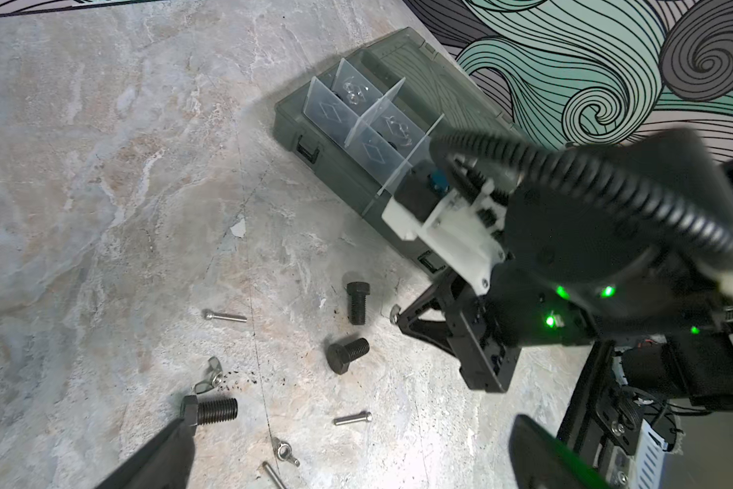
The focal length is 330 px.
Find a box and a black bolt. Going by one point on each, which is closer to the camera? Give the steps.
Box: pixel (341, 183), depth ≈ 39.8 cm
Black bolt: pixel (214, 411), depth ≈ 25.8 cm
Compare the depths: 25.8 < 39.8
Answer: black bolt
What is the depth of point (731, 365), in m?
0.346
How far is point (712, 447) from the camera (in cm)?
47.4
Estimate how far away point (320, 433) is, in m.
0.293
